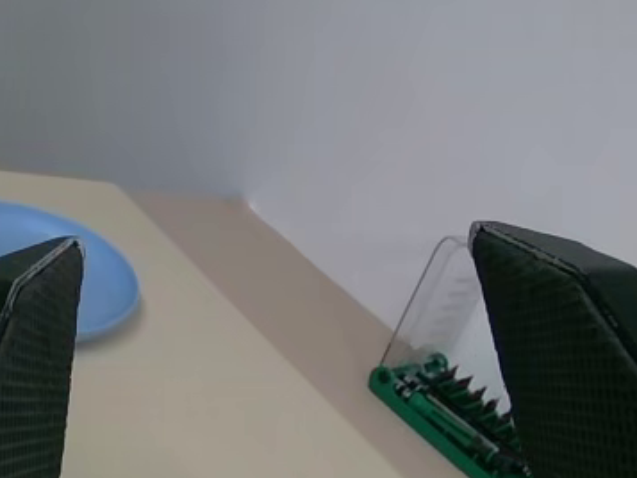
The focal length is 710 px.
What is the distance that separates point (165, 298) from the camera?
621 millimetres

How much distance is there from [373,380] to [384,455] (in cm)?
9.0

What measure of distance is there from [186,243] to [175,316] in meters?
0.156

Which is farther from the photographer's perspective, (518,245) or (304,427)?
(304,427)

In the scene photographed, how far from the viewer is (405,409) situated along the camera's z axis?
628 mm

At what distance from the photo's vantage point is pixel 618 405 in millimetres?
72

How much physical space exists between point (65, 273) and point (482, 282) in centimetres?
5.8

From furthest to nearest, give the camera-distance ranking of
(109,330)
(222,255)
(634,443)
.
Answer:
(222,255)
(109,330)
(634,443)

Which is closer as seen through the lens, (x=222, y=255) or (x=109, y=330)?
(x=109, y=330)

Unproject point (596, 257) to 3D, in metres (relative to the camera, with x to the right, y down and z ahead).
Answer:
(0.030, 0.002, 0.084)

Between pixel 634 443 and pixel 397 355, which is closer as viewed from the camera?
pixel 634 443

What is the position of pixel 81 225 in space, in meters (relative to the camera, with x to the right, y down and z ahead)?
(-0.211, -0.012, 0.607)

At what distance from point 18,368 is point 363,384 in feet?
1.969

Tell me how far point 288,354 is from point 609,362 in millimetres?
574

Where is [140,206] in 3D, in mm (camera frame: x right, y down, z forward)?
(-200, -37, 775)

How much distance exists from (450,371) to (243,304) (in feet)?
0.672

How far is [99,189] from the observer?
0.760 metres

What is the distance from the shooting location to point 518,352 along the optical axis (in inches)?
3.64

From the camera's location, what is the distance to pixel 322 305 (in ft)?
2.490

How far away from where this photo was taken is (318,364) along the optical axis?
646 mm

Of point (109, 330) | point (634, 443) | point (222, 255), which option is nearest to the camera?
point (634, 443)

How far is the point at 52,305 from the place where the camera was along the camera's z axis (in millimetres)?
83

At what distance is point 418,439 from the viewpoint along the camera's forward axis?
2.009ft
